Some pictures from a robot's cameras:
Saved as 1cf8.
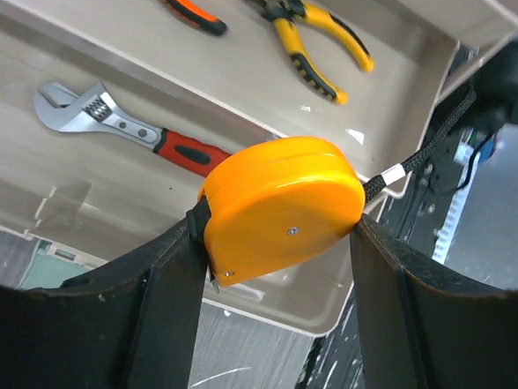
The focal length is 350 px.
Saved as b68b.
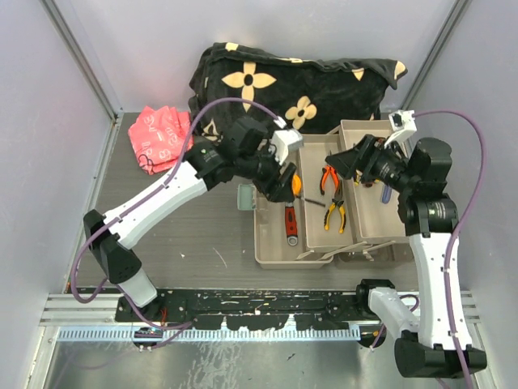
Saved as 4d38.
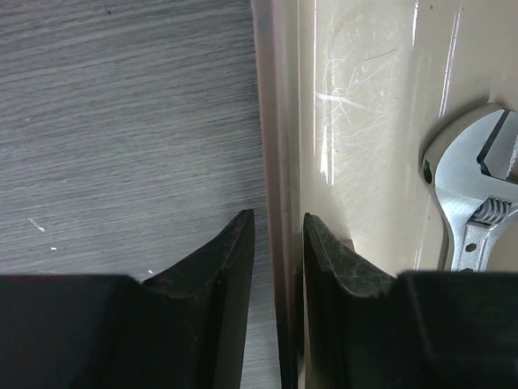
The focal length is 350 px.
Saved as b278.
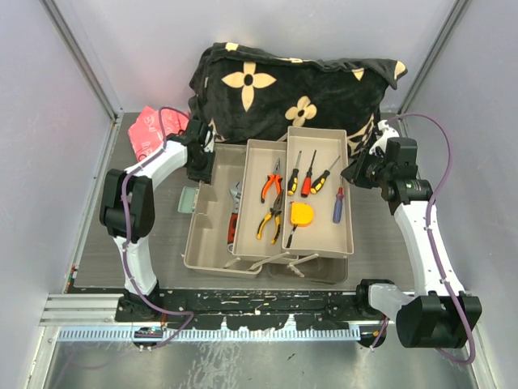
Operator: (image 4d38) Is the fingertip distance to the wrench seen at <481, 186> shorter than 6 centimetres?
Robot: No
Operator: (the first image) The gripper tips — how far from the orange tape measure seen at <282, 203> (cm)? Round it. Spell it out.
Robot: Five centimetres
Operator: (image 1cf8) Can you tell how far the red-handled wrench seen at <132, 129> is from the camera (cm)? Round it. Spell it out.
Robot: Thirty-six centimetres
